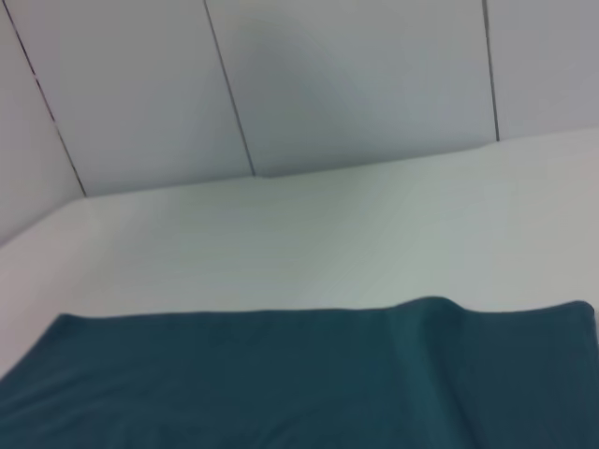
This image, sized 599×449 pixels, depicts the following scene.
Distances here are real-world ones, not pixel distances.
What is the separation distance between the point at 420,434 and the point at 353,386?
0.227 feet

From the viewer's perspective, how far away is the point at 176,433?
41.6cm

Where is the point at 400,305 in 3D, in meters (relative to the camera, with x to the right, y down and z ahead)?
(0.083, 0.068, 0.491)

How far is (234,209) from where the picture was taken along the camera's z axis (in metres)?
0.833

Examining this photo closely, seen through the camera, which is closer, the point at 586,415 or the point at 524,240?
the point at 586,415

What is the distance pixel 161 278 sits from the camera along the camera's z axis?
2.211 ft

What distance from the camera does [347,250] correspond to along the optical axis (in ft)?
2.051

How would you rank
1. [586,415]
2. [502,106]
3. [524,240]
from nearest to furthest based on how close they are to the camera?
[586,415]
[524,240]
[502,106]

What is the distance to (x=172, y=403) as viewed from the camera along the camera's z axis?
17.68 inches

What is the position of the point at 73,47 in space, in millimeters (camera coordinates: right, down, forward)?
(-385, -300, 954)

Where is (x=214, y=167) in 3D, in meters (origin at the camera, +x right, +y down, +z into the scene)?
(-0.155, -0.102, 0.979)

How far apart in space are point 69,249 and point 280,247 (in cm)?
36.0

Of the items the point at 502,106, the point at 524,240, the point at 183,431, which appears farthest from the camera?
the point at 502,106

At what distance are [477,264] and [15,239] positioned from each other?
761 mm

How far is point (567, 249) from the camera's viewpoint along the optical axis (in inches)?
20.65

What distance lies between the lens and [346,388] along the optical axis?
416 mm

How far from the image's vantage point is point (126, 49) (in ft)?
3.035

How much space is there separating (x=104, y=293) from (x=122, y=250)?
0.413 feet

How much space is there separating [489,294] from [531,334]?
6.9 cm

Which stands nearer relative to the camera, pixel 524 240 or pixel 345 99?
pixel 524 240

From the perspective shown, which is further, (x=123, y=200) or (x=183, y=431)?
(x=123, y=200)

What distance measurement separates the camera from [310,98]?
869 millimetres

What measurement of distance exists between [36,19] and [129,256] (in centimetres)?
47.8
